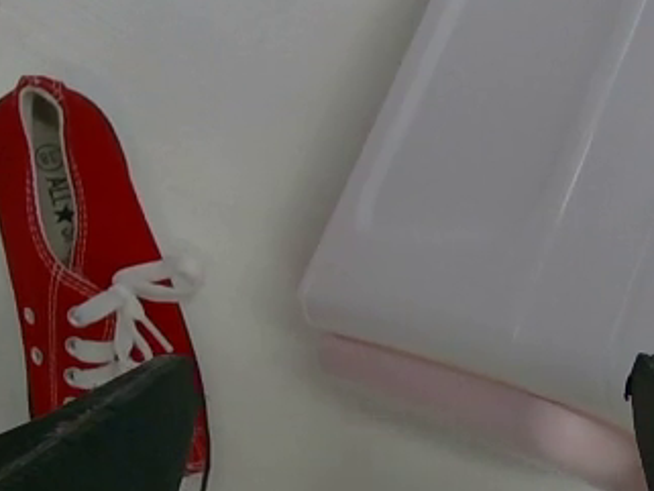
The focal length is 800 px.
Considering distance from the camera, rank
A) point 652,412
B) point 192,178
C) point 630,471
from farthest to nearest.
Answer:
point 192,178 → point 630,471 → point 652,412

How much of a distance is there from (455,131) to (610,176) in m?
0.115

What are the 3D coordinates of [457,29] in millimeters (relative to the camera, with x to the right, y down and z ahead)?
(64, -105, 387)

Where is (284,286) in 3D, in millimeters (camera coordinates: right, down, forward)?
(-24, 24, 480)

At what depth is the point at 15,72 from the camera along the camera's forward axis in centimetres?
42.0

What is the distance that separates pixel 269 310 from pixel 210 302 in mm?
36

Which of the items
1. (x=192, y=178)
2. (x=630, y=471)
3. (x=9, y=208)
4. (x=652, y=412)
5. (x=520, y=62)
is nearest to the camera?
(x=652, y=412)

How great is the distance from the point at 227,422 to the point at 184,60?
0.204 meters

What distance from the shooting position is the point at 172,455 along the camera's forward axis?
143mm

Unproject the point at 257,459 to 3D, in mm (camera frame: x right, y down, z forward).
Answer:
(-40, 126, 476)

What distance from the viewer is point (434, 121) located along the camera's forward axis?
1.185ft

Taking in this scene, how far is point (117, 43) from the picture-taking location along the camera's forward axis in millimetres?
440

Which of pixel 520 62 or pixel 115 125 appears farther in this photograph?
pixel 115 125

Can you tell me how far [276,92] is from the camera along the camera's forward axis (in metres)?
0.476

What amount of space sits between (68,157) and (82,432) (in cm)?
29.1

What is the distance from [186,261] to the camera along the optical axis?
44.8cm

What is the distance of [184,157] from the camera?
0.455 meters

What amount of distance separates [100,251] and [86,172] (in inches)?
1.46

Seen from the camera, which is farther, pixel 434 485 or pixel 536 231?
pixel 434 485

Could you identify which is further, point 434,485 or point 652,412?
point 434,485

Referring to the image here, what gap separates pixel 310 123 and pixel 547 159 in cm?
23.6

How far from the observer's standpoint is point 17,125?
1.209 feet

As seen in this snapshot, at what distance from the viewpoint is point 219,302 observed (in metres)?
0.464
